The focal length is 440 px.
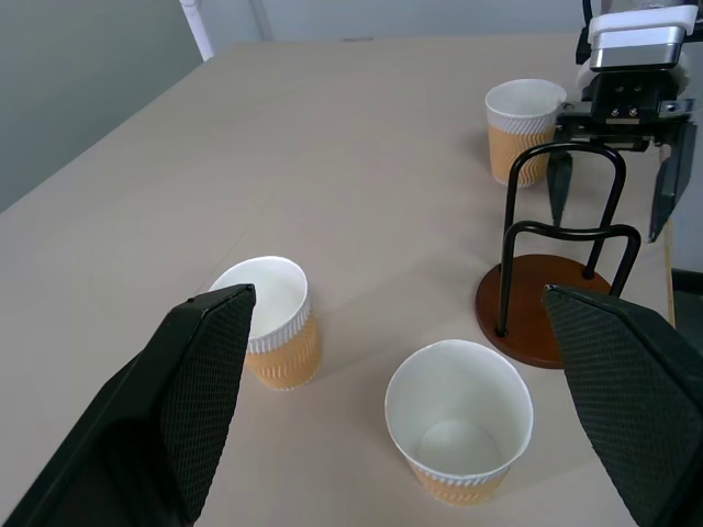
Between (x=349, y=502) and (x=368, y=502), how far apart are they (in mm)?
12

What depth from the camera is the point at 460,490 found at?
0.717ft

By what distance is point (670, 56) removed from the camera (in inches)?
8.81

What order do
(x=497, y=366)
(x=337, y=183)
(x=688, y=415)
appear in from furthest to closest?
(x=337, y=183)
(x=497, y=366)
(x=688, y=415)

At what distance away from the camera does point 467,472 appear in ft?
0.88

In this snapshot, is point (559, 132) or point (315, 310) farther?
point (315, 310)

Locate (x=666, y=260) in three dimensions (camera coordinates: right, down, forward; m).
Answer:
(0.259, -0.005, 0.352)

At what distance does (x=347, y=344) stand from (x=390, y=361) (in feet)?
0.13

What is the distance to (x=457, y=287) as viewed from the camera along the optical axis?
37.6cm

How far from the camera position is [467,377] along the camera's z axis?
25.2 centimetres

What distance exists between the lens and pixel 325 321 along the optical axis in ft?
1.25

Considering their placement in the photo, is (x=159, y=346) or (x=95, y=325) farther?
(x=95, y=325)

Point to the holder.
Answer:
[538,318]

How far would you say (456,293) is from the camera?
37.2cm

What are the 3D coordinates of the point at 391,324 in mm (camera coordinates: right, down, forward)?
(34, 49, 365)

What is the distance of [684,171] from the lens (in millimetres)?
266

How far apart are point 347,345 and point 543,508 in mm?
176

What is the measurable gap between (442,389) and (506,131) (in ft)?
0.87
